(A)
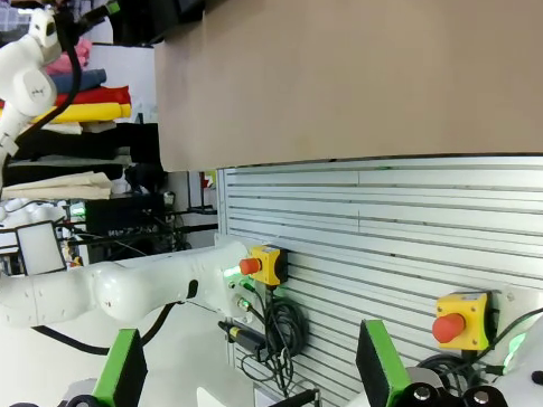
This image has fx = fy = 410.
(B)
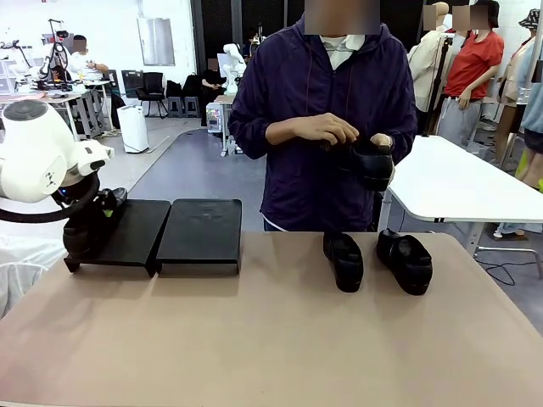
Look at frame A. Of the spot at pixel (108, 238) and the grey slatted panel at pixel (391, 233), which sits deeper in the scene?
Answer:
the spot at pixel (108, 238)
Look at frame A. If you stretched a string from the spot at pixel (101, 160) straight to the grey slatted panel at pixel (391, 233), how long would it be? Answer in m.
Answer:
1.72 metres
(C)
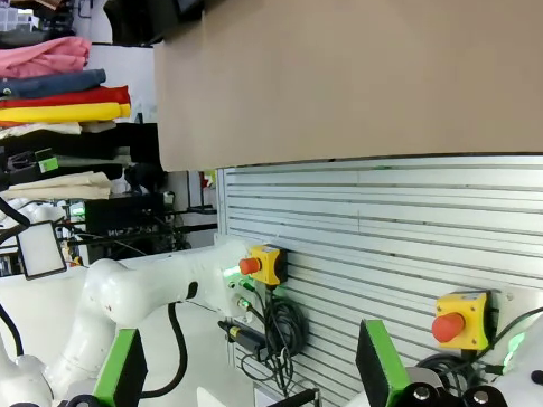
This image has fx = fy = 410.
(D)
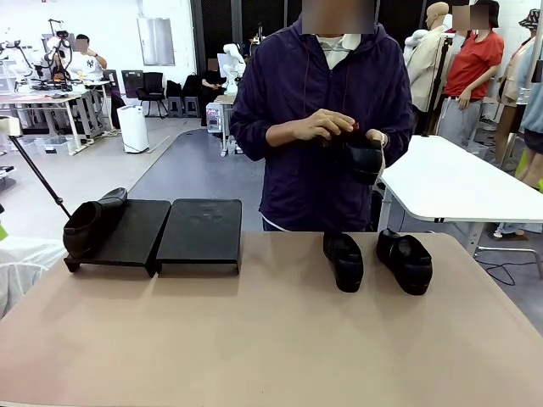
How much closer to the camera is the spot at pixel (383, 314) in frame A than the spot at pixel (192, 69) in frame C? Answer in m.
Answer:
0.20 metres
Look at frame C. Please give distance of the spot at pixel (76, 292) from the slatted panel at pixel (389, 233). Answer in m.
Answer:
0.85 metres
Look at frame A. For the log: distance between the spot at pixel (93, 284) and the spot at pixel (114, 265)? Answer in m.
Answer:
0.07 metres
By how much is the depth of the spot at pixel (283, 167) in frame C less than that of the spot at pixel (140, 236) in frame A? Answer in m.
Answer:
2.35 metres
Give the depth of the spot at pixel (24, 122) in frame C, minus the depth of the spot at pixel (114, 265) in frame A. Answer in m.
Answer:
0.82 metres
